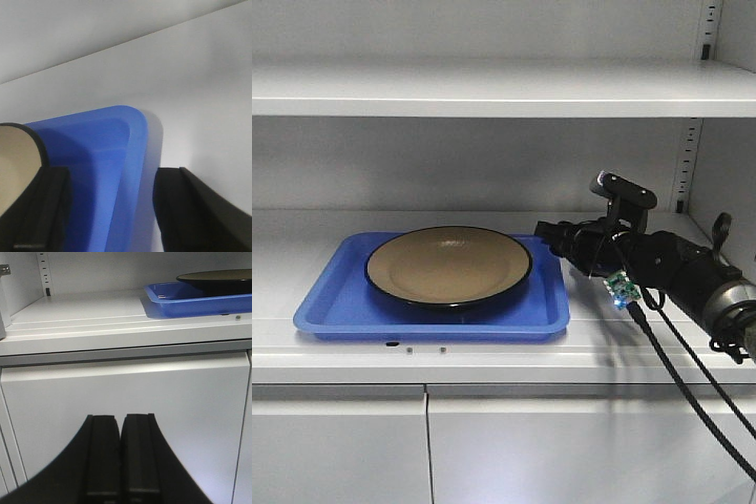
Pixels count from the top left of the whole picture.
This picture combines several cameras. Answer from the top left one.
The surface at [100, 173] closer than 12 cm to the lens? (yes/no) No.
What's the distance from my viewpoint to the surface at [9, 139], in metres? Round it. 0.26
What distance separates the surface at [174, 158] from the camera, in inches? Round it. 9
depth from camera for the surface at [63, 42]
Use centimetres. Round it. 43
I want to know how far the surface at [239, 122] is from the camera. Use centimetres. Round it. 22
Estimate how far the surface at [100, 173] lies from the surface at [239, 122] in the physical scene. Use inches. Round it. 5
